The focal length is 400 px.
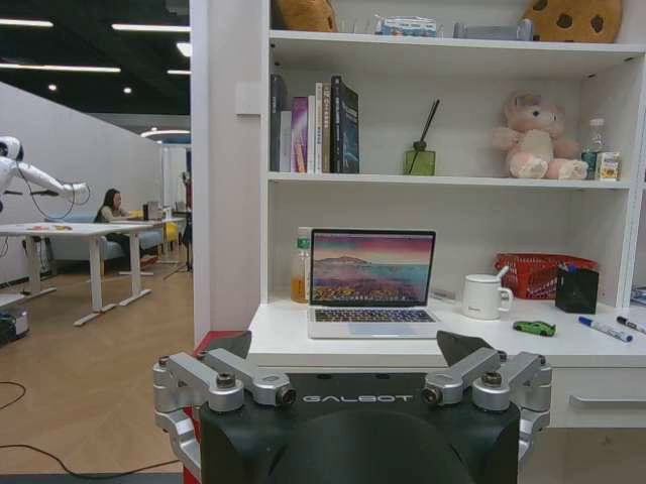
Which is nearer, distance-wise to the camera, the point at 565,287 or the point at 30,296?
the point at 565,287

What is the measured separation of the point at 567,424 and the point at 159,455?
1.465 m

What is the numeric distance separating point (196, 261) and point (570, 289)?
107.1cm

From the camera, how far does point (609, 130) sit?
111.0cm

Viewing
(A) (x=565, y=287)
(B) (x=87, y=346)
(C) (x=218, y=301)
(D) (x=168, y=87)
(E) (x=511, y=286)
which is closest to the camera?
(A) (x=565, y=287)

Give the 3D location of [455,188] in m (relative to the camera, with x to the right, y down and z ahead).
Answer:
(0.411, -0.188, 1.240)

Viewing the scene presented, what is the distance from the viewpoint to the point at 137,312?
3.486 meters

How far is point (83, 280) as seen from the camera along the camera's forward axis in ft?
15.069

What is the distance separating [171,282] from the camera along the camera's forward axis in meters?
4.629

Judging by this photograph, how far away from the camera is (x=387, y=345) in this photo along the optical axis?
76.2cm

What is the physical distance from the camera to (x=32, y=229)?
3286 mm

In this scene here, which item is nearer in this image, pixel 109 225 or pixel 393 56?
pixel 393 56

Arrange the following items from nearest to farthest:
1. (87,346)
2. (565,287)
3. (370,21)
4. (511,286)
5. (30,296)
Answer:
(565,287), (370,21), (511,286), (87,346), (30,296)

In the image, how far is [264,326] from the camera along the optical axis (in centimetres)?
86.8

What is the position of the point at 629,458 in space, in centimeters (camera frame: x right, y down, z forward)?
(76.8, 52.9, 99.7)

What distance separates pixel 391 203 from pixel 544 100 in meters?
0.540

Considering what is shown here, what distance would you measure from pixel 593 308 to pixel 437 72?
777 millimetres

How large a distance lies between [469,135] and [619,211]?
0.460 meters

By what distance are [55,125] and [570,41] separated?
17.618 feet

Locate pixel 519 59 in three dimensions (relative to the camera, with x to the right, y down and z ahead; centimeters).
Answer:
(52.5, -50.7, 106.1)

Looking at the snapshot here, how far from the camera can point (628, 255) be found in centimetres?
104.8

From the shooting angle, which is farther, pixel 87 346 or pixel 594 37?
pixel 87 346

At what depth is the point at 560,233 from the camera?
4.233 ft
